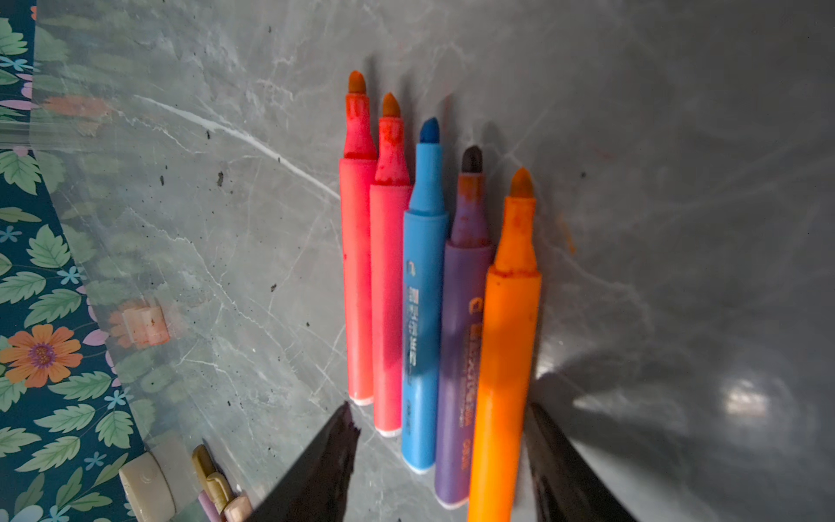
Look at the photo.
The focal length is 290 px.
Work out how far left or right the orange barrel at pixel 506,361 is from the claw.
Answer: That's 2.1 centimetres to the right.
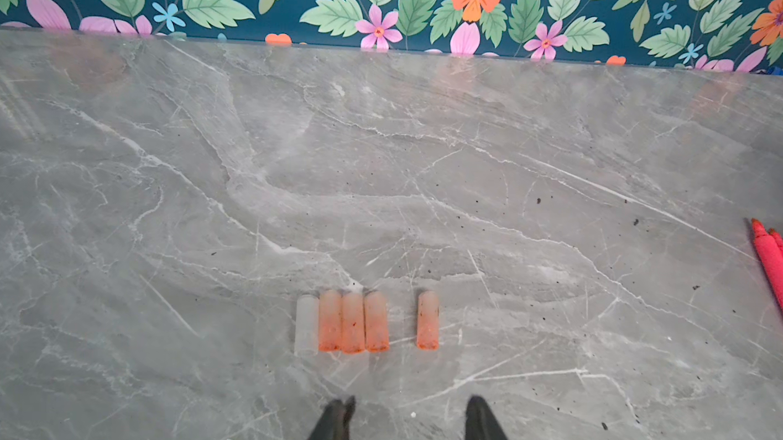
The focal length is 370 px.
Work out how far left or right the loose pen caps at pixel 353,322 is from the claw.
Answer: That's 3.5 centimetres to the left.
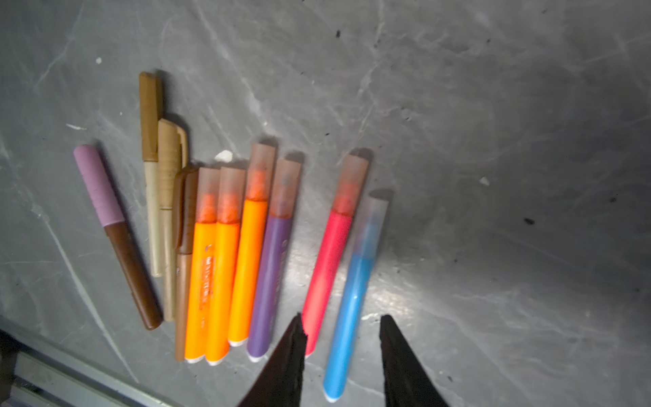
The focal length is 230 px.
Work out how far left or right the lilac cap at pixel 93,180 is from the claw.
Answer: That's 17.8 centimetres to the left.
